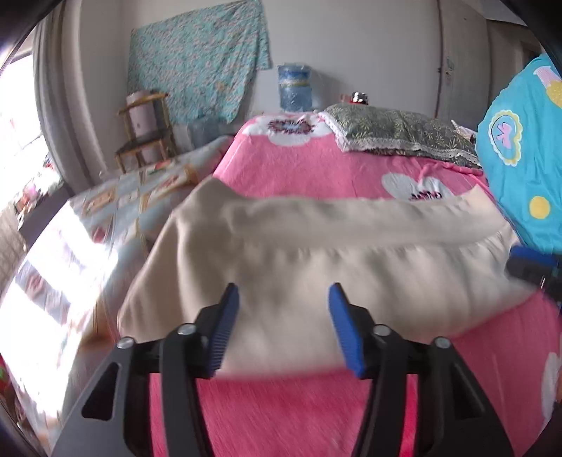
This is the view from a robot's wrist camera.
Q1. Tell me the distance between the camera and the spot at pixel (306, 370). A rough figure will do. Reply in plain English.
A1. 12 centimetres or so.

Q2. The spot at pixel (180, 236) is how far from the camera? A rough figure will do. Reply in plain English.
A2. Roughly 18 centimetres.

Q3. Tell me how far into the scene the spot at pixel (209, 121) sits, measured from the camera. A rough figure will do. Reply in plain English.
A3. Around 166 centimetres.

Q4. Could you estimate how far the spot at pixel (340, 82) is from the camera? A rough figure will do. Reply in plain English.
A4. Looks like 145 centimetres.

Q5. What is the depth value of the spot at pixel (342, 224)? A rough figure will do. Reply in plain English.
A5. Roughly 21 centimetres.

Q6. What's the distance from my viewpoint to the spot at pixel (424, 116)? A rough figure will do. Reply in plain English.
A6. The camera is 51 centimetres from the spot at pixel (424, 116).

